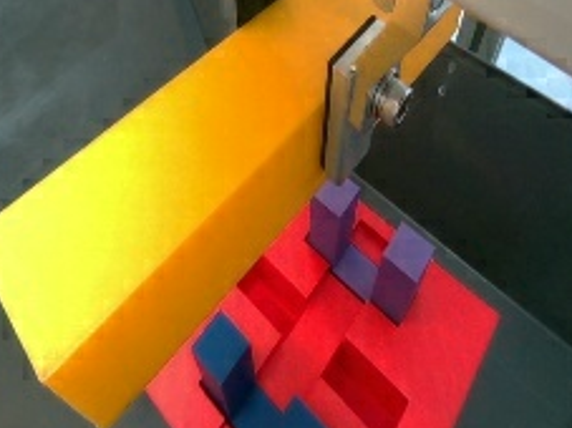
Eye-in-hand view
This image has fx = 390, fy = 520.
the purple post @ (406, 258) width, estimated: 2.9 centimeters
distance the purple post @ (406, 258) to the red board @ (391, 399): 9.5 centimeters
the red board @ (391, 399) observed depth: 32.7 centimeters
